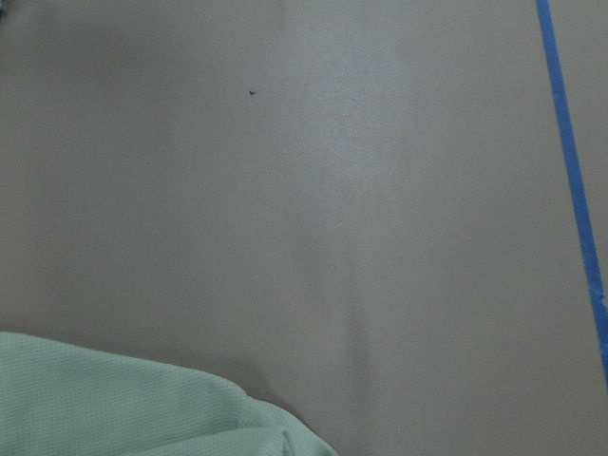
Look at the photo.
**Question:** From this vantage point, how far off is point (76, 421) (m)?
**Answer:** 0.237 m

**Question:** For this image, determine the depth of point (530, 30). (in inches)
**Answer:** 12.7 in

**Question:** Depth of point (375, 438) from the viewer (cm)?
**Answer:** 25.2 cm

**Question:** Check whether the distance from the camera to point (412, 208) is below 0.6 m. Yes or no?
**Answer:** yes

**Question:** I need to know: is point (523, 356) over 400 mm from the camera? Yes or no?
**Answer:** no

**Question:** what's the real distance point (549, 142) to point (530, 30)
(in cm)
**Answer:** 8.7 cm

